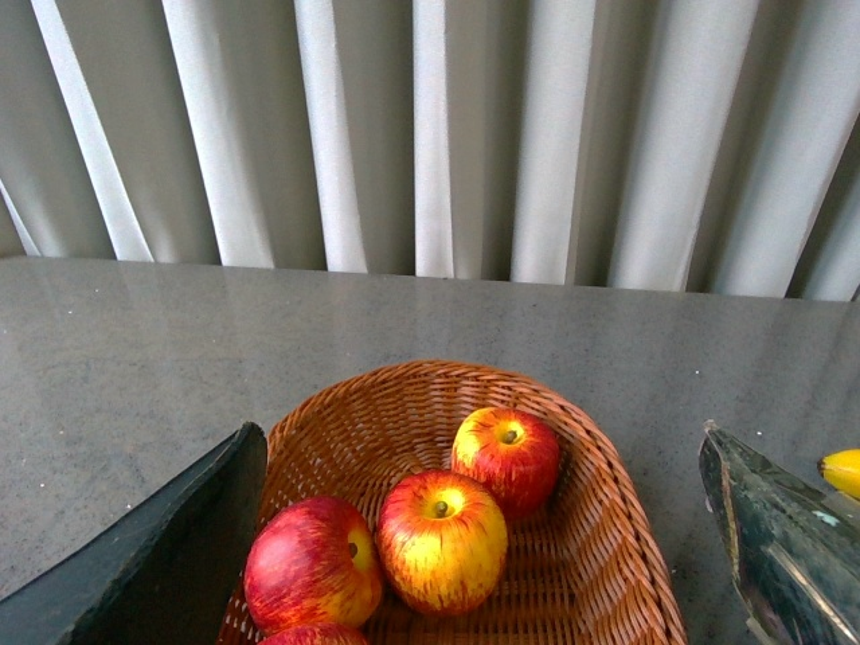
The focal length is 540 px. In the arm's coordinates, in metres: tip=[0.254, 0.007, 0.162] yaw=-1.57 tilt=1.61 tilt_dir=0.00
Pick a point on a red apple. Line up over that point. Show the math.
Red apple: pixel (505, 449)
Where the gripper would land: below the image
Offset right in the image ≈ 0.043 m
Offset up in the image ≈ 0.181 m
Image right, in the arm's axes = (cos(yaw), sin(yaw)) = (cos(-1.57), sin(-1.57)) = (0.001, -1.000)
Image up, in the arm's axes = (-sin(yaw), cos(yaw)) = (1.000, 0.001)
Move = offset right × image right + offset up × image up = 0.043 × (0.001, -1.000) + 0.181 × (1.000, 0.001) = (0.181, -0.043) m
Target = tip + move = (0.254, 0.007) + (0.181, -0.043) = (0.435, -0.036) m
Length of the move = √(0.181² + (-0.043)²) = 0.186 m
Lined up already (within 0.02 m)? 0.186 ≥ 0.02, so no
